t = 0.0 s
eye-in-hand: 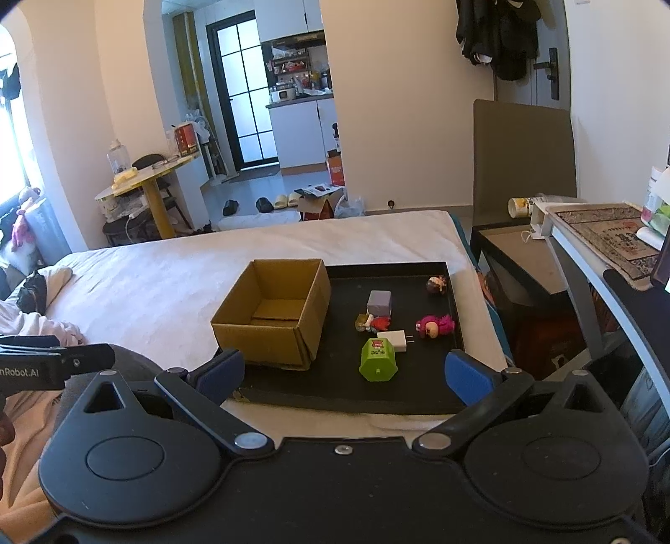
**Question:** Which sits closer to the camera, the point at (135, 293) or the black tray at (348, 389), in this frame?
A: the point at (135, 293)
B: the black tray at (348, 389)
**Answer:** B: the black tray at (348, 389)

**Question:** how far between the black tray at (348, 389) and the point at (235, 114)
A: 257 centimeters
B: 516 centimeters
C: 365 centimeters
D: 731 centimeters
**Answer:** C: 365 centimeters

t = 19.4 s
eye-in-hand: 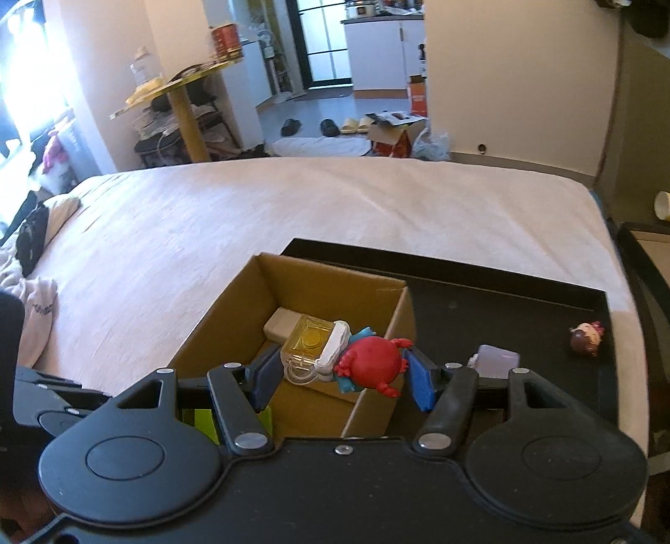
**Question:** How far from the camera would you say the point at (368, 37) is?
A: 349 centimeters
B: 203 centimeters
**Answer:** B: 203 centimeters

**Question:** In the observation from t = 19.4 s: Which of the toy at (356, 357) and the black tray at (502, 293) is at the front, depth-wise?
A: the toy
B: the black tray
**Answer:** A: the toy

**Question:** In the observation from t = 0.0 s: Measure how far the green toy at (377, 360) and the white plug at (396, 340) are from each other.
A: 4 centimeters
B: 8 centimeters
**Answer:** B: 8 centimeters

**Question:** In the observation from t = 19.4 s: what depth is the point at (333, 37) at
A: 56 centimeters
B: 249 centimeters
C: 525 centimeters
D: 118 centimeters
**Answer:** B: 249 centimeters

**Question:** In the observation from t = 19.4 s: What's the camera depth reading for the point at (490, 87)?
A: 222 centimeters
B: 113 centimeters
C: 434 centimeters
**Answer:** B: 113 centimeters

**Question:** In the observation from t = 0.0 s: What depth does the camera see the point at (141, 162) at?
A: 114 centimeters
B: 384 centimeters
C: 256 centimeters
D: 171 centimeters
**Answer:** D: 171 centimeters

